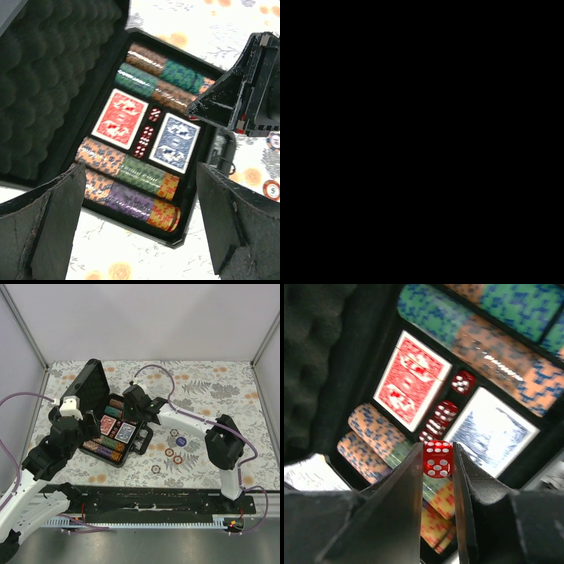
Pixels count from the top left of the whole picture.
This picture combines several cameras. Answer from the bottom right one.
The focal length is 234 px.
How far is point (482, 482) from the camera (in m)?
0.085
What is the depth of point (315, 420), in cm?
28.4
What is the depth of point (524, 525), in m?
0.032
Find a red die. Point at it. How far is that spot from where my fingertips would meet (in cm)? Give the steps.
Where the fingertips would meet: pixel (438, 449), depth ≈ 14.9 cm
Red die: pixel (438, 458), depth ≈ 14.5 cm
Forward = object depth − fingertip depth = 14.5 − 14.9 = -0.4 cm
Right of the fingertips ≈ 0.0 cm
Down from the fingertips ≈ 0.5 cm
Straight-line distance = √(forward² + right² + down²) = √((-0.4)² + 0.0² + 0.5²) = 0.6 cm
